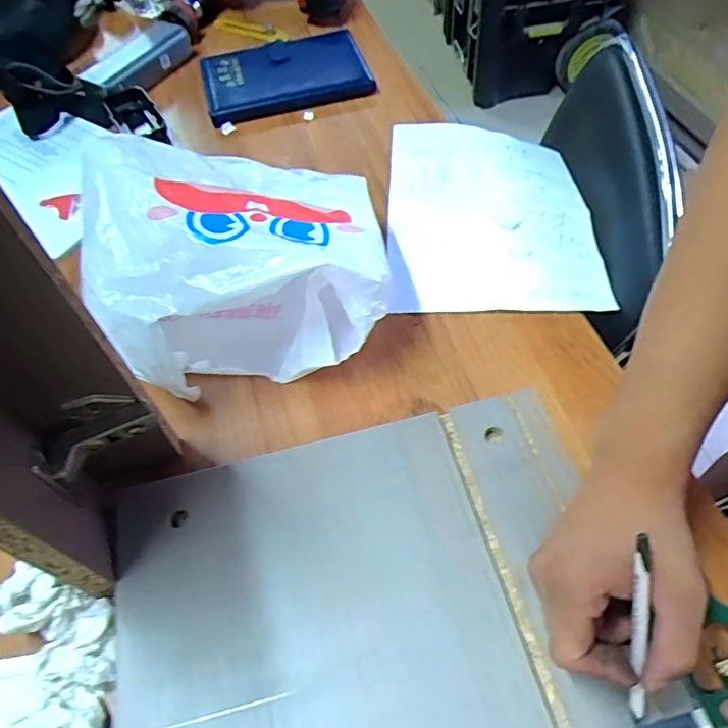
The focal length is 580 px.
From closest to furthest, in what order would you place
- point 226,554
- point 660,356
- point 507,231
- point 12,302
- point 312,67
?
point 12,302
point 660,356
point 226,554
point 507,231
point 312,67

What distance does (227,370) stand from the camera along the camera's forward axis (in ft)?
1.648

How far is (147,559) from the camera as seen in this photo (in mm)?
404

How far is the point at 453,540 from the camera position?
39.2 centimetres

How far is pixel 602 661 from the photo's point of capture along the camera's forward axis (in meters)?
0.307

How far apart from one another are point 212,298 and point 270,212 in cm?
8.8

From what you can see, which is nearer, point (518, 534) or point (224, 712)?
point (224, 712)

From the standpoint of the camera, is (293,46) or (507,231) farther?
(293,46)

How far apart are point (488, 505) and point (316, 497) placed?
0.125 meters

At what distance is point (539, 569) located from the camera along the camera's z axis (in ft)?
1.083

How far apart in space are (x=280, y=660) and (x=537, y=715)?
156 millimetres

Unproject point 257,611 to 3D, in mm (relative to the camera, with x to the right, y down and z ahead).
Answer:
(-69, 161, 375)

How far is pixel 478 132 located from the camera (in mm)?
674

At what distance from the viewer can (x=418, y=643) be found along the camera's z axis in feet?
1.179

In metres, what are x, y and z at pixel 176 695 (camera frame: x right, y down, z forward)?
(-0.114, 0.203, 0.352)

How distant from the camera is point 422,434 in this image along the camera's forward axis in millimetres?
434

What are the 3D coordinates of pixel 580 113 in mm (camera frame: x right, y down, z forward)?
(272, -315, 723)

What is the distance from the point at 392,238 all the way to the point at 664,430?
0.335 metres

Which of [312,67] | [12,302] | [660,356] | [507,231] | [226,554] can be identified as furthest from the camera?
[312,67]

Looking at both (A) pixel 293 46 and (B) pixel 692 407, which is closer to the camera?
(B) pixel 692 407

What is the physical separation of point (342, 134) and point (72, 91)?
1.118 feet

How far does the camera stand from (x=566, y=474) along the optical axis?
42.2 centimetres

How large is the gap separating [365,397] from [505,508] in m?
0.144
